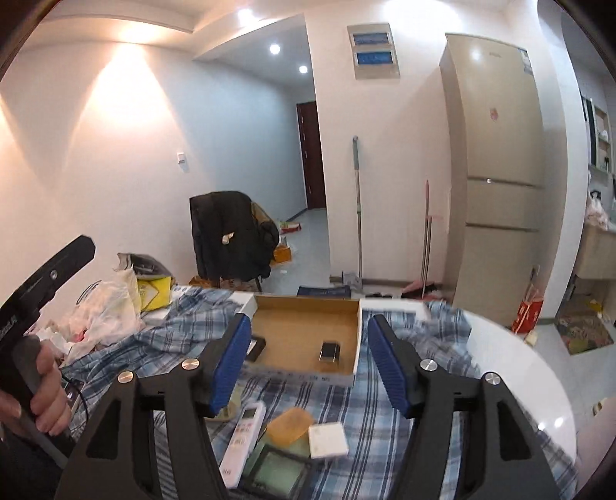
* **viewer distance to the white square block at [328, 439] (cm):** 22.7
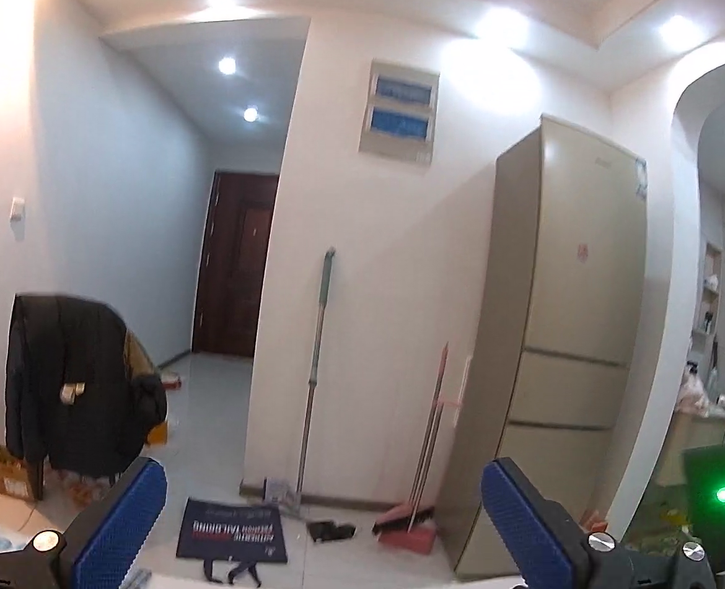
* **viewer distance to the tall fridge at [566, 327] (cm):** 115.1
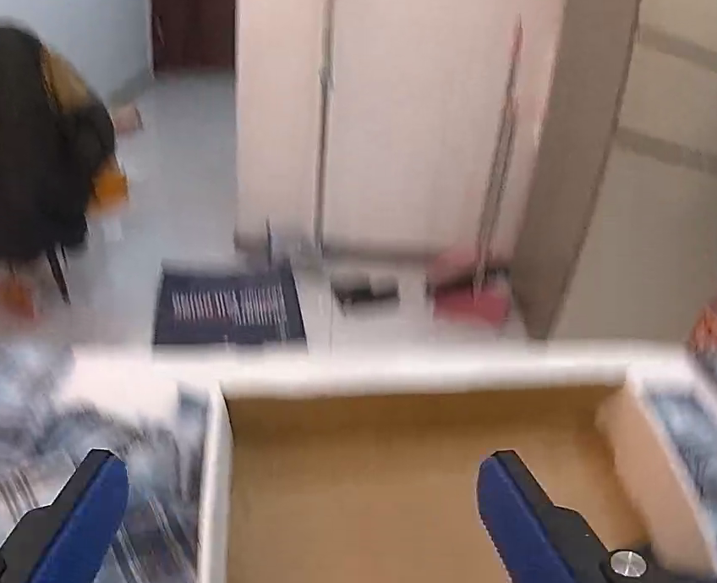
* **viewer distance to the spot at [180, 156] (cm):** 246.4
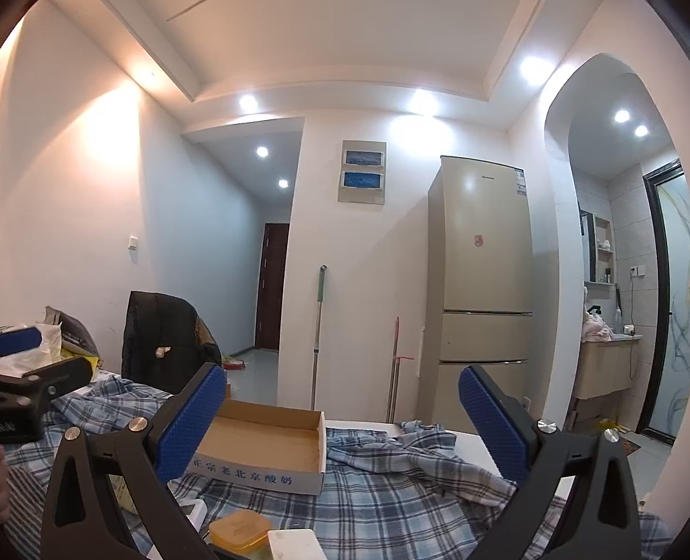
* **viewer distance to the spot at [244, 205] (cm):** 374.5
